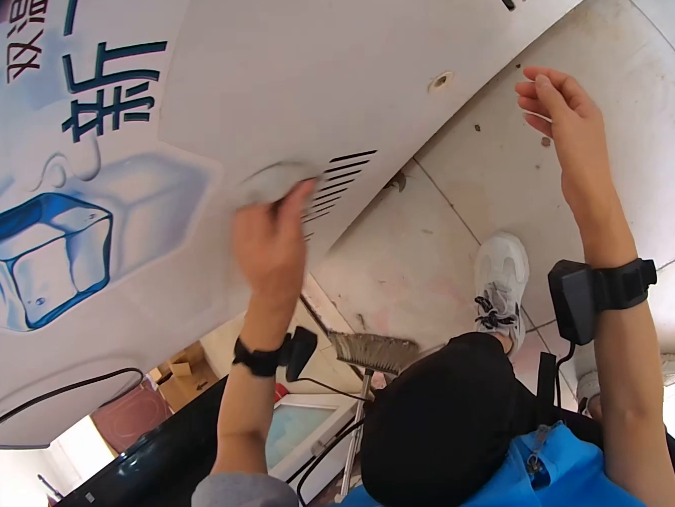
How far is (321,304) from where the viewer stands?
36.92 inches

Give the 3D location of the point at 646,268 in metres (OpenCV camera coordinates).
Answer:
(0.240, 0.007, 0.150)

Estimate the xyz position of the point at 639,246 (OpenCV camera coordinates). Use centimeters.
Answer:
(44.4, -2.2, 29.4)

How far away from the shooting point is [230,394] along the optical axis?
1.078 ft

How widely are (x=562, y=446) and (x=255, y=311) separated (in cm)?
31.7

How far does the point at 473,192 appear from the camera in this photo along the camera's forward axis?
1.586 feet

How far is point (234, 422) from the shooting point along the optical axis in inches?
12.49

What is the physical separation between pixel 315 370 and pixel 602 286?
1.072 meters

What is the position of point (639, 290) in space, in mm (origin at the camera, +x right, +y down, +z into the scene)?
(232, 24, 151)

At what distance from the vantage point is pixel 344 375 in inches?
40.19

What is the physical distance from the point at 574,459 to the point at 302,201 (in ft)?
1.055

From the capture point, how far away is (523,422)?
0.321 metres

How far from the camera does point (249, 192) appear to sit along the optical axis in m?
0.254

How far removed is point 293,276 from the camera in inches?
12.04

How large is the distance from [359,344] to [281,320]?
0.565m

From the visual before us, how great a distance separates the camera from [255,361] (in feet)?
1.085

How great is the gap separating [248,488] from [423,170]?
1.808ft
